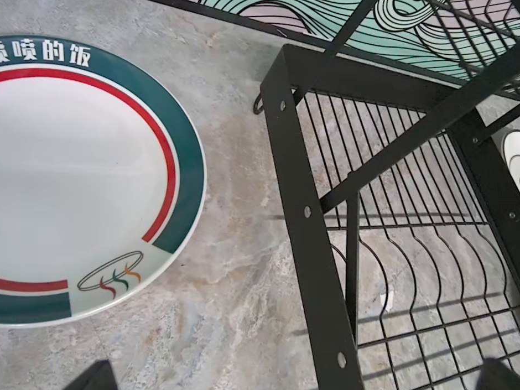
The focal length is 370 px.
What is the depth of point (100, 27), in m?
0.338
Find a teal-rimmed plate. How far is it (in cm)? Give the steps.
Pixel: (20, 188)
Opposite edges: (16, 35), (16, 326)
Span in the image = 326 - 35 = 291 px
Actual span ≈ 19.0 cm
Distance from the camera = focal length * actual span / span in the image = 370 * 19.0 / 291 = 24.2 cm
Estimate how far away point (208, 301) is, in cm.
26.6
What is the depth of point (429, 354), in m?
0.329
